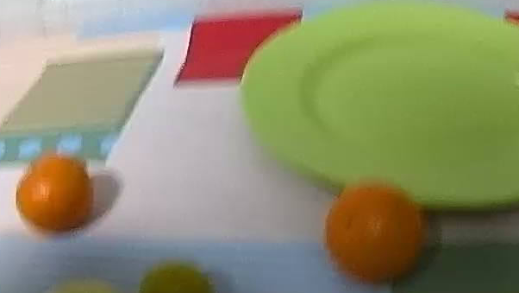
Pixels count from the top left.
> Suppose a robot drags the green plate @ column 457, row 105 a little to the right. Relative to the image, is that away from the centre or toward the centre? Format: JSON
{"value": "away from the centre"}
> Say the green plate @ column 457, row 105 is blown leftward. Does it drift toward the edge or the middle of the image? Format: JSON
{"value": "the middle"}
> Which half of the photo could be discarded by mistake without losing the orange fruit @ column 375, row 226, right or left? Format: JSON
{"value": "left"}
